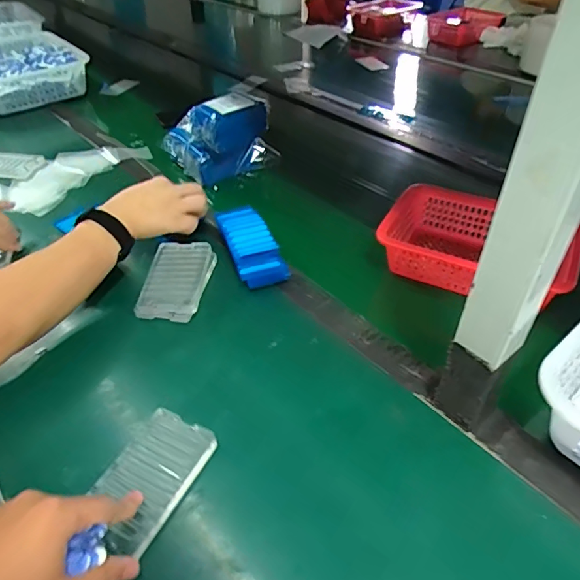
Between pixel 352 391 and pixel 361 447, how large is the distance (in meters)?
0.064

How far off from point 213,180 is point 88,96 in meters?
0.577

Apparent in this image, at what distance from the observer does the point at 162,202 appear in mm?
603

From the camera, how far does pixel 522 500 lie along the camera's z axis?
38.8 centimetres

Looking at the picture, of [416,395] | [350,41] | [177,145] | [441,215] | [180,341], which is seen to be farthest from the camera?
[350,41]

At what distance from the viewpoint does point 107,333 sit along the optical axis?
1.839 feet

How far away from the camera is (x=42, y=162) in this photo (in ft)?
2.946

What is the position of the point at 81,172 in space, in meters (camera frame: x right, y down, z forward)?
(-0.364, -0.205, 0.832)

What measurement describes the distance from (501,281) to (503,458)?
18.1 centimetres

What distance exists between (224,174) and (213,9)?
1749 mm

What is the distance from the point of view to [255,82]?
122.4cm

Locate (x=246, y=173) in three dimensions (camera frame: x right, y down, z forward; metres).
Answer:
(-0.078, -0.209, 0.853)

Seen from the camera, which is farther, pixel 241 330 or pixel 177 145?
pixel 177 145

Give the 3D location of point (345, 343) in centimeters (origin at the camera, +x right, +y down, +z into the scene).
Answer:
(6.1, 6.0, 52.7)

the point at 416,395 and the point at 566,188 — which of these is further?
the point at 416,395

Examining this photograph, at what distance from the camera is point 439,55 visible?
144.9 cm

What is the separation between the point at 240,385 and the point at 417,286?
0.274 meters

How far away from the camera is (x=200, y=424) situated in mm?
453

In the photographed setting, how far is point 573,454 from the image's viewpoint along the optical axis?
1.324ft

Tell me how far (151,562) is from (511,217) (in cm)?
36.1

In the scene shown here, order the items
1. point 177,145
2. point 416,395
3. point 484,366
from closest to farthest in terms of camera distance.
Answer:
point 484,366 → point 416,395 → point 177,145

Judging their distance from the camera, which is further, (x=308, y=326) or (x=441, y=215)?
(x=441, y=215)

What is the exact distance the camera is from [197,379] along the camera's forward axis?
49.4 centimetres
